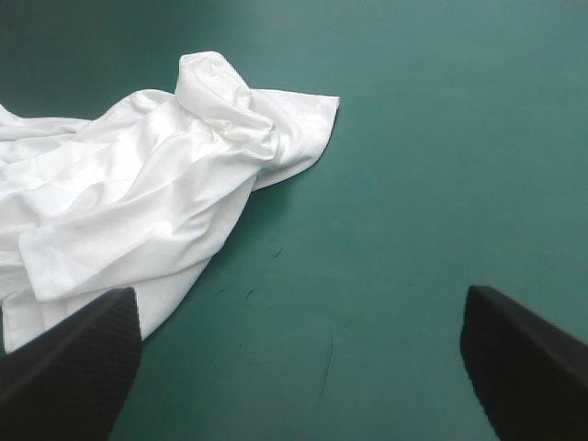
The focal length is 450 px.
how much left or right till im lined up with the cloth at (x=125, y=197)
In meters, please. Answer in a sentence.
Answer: The side-to-side move that centers the gripper on the cloth at (x=125, y=197) is 0.110m left.
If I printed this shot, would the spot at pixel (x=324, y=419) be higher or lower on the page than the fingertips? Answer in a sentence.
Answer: The spot at pixel (x=324, y=419) is lower in the shot.
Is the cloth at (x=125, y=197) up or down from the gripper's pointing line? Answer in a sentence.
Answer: In the gripper's own frame, the vertical direction toward the cloth at (x=125, y=197) is down.
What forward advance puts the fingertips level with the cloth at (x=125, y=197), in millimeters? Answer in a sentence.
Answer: Only counting the approach direction, the cloth at (x=125, y=197) is forward of the fingertip plane by 172mm.
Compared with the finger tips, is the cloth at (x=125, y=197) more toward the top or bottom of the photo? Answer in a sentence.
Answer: The cloth at (x=125, y=197) is closer to the top edge than the finger tips.
